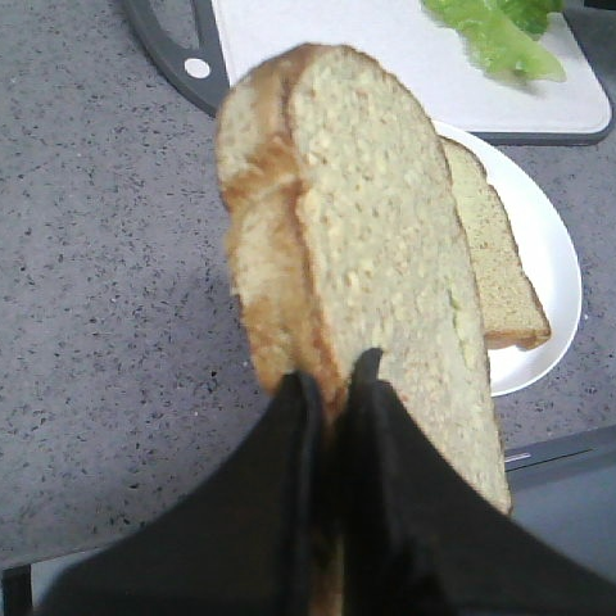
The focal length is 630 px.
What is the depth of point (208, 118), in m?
0.373
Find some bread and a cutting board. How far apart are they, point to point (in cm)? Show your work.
Bread: pixel (516, 321), depth ≈ 34.7 cm
Cutting board: pixel (537, 112), depth ≈ 46.6 cm
Gap in the image plane ≈ 15.4 cm
Depth gap = 46.6 - 34.7 = 11.9 cm
Total distance = sqrt(gap in the image plane^2 + depth gap^2) = sqrt(15.4^2 + 11.9^2) = 19.5 cm
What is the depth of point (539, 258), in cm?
39.5
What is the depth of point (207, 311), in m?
0.316
